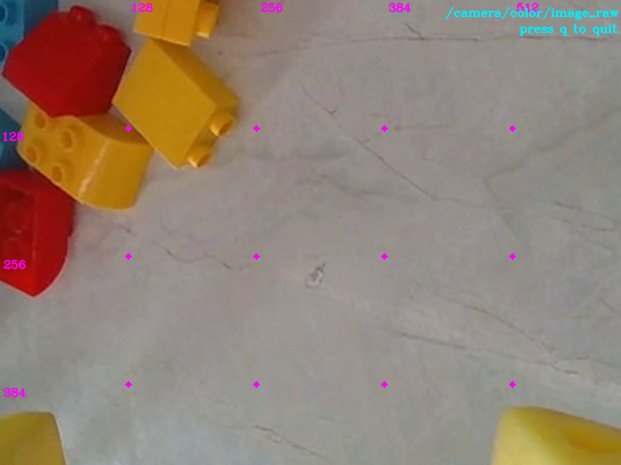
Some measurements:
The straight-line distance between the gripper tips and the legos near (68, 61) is 209 millimetres.
